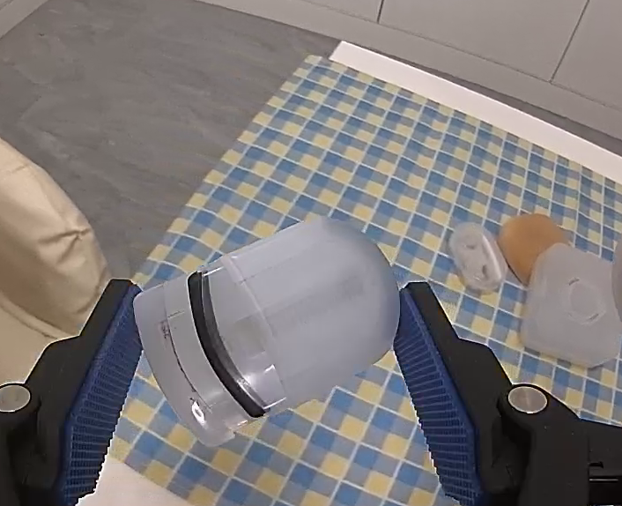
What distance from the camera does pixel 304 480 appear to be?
1.007 feet

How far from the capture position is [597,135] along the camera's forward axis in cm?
128.2

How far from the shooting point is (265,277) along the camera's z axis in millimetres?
115

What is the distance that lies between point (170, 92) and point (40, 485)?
3.844 feet

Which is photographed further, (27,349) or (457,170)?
(457,170)

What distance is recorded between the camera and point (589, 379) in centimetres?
37.0

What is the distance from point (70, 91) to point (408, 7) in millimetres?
830

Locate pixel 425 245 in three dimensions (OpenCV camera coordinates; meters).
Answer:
(0.090, -0.004, 0.419)

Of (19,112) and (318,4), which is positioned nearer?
(19,112)

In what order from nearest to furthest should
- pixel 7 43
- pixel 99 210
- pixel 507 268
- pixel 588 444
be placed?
pixel 588 444 < pixel 507 268 < pixel 99 210 < pixel 7 43

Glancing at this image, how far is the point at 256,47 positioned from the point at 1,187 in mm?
1074

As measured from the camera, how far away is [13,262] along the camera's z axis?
33.0 cm

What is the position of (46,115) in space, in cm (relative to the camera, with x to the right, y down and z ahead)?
(-57.4, -28.4, 104.3)

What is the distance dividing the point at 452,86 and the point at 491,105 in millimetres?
46

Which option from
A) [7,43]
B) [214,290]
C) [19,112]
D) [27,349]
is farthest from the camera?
[7,43]

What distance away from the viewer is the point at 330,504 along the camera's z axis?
0.987 feet

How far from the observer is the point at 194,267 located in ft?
1.225

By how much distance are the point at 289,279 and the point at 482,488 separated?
61mm

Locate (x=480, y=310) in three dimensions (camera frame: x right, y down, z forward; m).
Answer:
(0.127, 0.046, 0.392)

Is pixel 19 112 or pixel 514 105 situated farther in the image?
pixel 514 105

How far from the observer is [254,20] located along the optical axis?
1.330m

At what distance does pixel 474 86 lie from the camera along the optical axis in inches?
51.80
